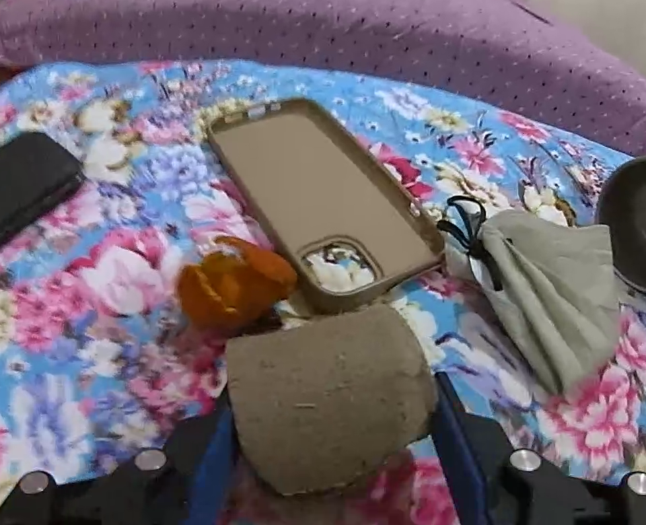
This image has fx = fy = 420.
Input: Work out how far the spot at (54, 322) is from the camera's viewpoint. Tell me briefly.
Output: About 14 cm.
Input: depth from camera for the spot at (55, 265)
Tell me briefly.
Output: Estimated at 16 cm.
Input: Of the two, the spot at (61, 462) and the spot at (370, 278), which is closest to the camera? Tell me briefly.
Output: Closer: the spot at (61, 462)
